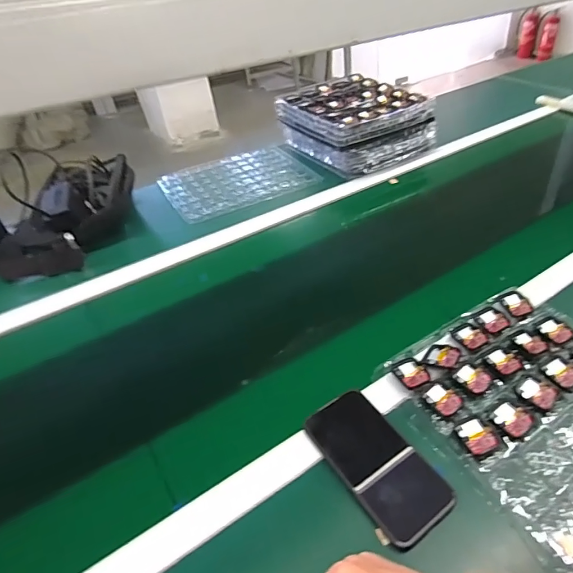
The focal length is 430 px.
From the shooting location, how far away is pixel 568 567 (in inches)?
12.75

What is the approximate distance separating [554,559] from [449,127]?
4.938 ft

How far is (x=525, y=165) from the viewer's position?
1.328 metres

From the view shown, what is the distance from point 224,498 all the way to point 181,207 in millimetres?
634

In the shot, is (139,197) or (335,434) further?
(139,197)

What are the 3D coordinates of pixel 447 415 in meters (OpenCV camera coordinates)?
(0.178, 0.141, 0.446)

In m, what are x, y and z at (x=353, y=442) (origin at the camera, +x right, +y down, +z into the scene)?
(0.073, 0.164, 0.441)

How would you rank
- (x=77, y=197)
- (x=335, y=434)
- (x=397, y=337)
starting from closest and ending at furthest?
(x=335, y=434)
(x=397, y=337)
(x=77, y=197)

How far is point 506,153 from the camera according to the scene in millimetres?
1327

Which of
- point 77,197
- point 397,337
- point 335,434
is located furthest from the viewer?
point 77,197

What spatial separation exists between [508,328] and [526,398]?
4.26 inches

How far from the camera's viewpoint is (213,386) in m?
1.364

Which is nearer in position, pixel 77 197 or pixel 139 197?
pixel 77 197

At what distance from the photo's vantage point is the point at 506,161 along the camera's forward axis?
1.339 meters

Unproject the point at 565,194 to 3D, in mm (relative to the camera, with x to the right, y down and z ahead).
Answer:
(917, -302, 1305)

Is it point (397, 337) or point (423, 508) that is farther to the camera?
point (397, 337)

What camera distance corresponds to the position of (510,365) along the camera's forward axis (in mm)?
480

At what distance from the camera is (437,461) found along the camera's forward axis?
417 millimetres

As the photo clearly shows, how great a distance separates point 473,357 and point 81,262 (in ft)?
2.171

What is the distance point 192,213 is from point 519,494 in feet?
2.424

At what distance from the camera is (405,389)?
0.483 meters

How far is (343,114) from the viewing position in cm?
92.4

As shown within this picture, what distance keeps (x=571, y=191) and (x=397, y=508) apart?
4.325 ft
